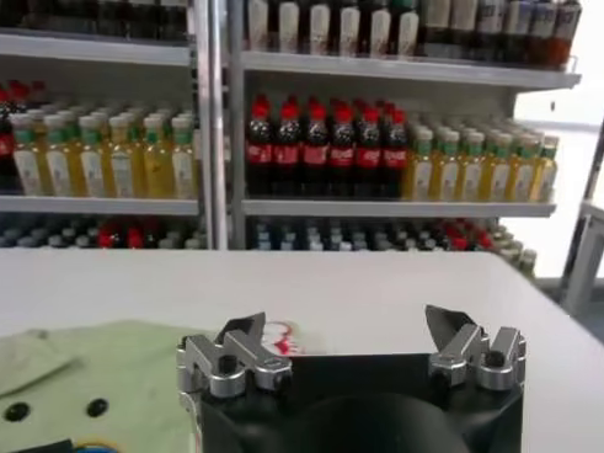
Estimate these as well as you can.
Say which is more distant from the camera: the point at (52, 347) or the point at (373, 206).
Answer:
The point at (373, 206).
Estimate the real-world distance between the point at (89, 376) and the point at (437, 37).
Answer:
103 cm.
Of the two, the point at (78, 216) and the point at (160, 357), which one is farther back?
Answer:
The point at (78, 216).
